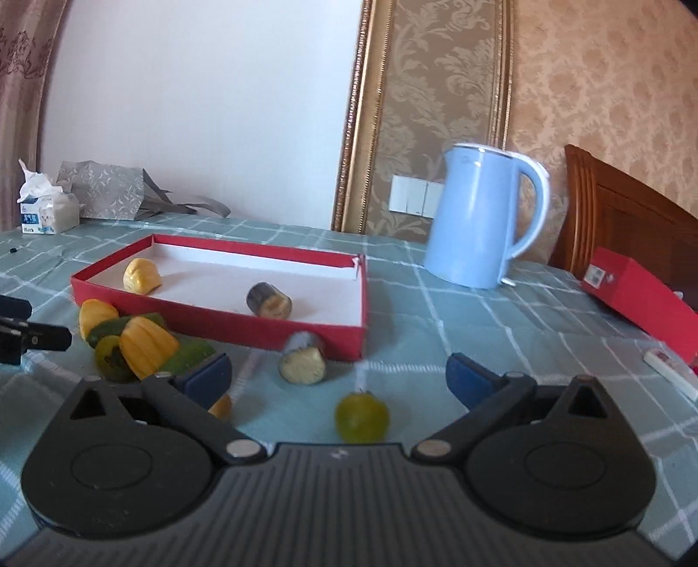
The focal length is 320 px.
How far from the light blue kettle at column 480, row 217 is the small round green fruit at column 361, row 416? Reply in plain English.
Close to 415 millimetres.
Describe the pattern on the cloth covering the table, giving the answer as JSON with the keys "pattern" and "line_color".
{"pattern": "crossing lines forming a grid", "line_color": "white"}
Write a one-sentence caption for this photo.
A gripper reaches over a cloth-covered table holding pieces of produce, a shallow red-sided box and a light blue pitcher.
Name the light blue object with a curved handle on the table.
A kettle or pitcher
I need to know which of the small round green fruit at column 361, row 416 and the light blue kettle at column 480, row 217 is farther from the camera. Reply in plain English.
My answer is the light blue kettle.
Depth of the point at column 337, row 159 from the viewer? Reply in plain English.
I'd estimate 849 millimetres.
